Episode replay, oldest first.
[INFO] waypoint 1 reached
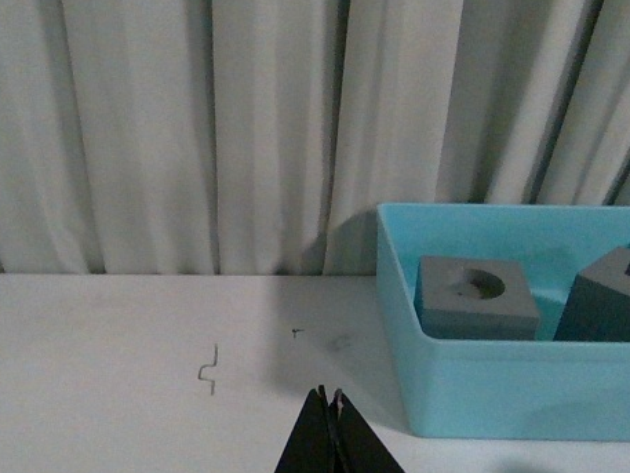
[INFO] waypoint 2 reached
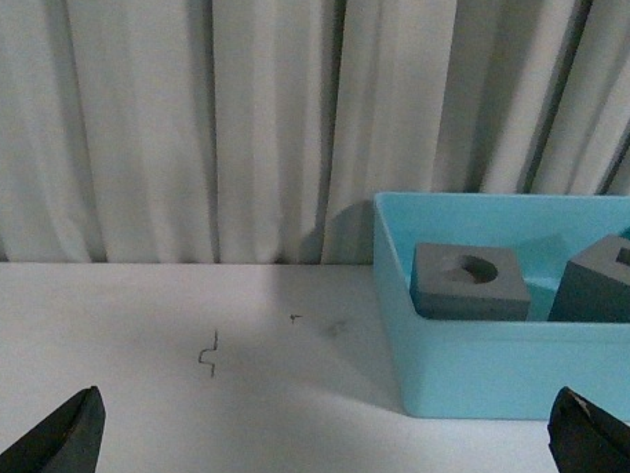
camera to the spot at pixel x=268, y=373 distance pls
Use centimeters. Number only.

49.0

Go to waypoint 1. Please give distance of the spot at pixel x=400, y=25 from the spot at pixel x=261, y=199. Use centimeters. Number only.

21.3

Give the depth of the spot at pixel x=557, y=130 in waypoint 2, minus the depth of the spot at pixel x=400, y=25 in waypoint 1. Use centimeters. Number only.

10.3

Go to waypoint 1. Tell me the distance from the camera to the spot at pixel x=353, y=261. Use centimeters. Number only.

64.2

